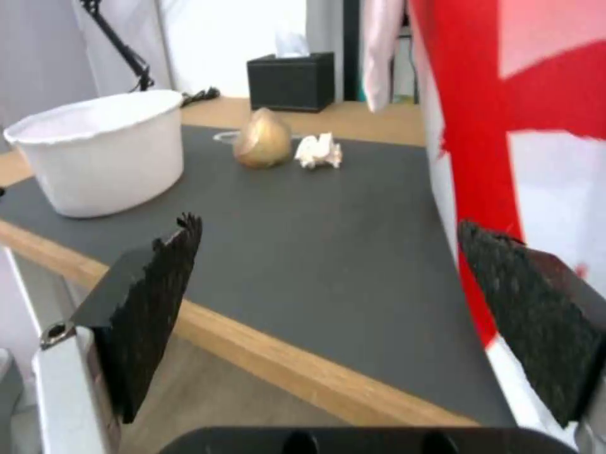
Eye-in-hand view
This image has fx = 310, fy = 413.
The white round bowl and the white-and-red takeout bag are 0.429 m apart.
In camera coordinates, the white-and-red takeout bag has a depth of 0.145 m.
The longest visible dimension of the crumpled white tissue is 0.071 m.
